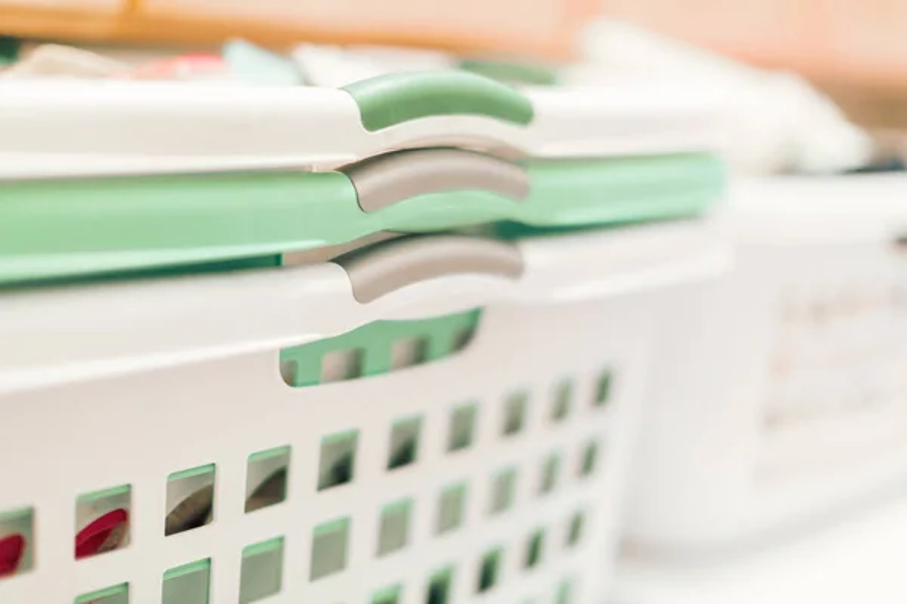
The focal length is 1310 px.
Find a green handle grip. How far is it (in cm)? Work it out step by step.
Location: (436, 98)
Opposite edges: (343, 88), (531, 103)
Size in pixels = √((531 − 343)² + (103 − 88)²) = 189 px
Real size ≈ 9.1 cm
Depth = focal length × real size ÷ size in pixels = 1310 × 9.1 ÷ 189 = 63.1 cm
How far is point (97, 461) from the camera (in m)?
0.596
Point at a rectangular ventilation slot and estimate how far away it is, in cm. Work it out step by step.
Location: (102, 521)
Opposite edges: (79, 559), (120, 486)
Size in pixels = √((120 − 79)² + (559 − 486)²) = 84 px
Real size ≈ 3.9 cm
Depth = focal length × real size ÷ size in pixels = 1310 × 3.9 ÷ 84 = 60.8 cm
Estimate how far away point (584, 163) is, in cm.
72.1
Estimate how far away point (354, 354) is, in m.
0.687
